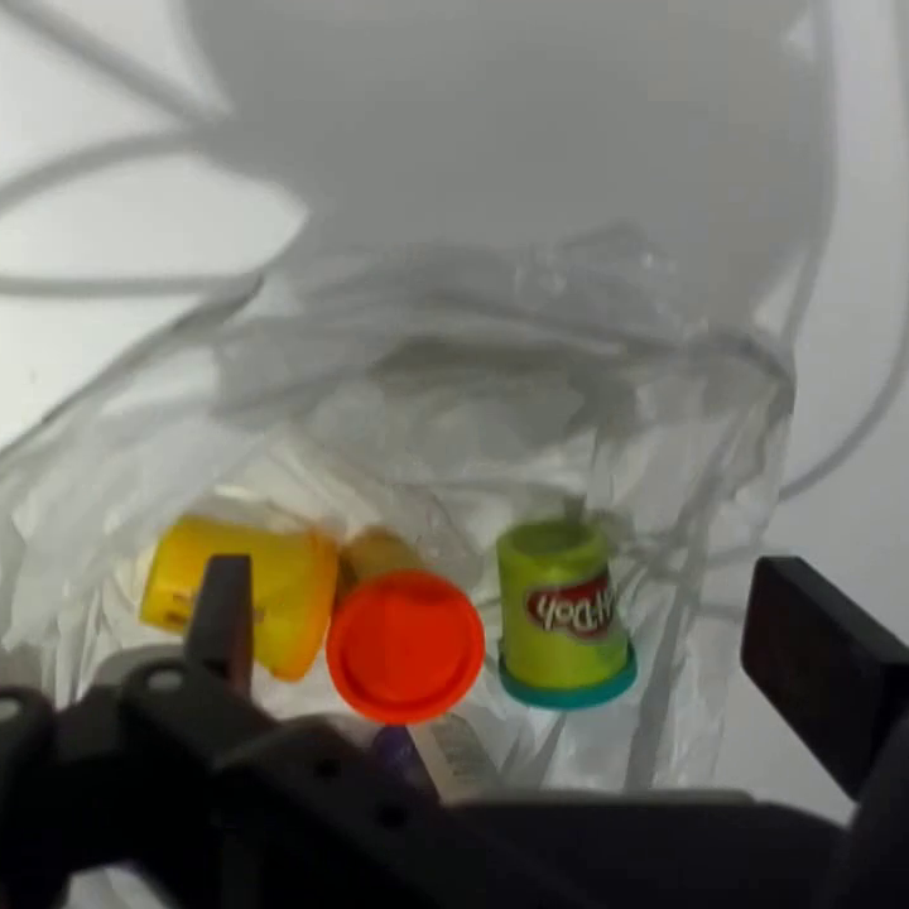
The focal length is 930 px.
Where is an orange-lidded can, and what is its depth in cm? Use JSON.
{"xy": [407, 645], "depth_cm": 29.3}
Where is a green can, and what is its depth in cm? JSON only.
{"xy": [557, 620], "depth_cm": 31.9}
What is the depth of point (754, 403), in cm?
27.5
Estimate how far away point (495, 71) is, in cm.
29.1
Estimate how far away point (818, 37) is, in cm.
31.2
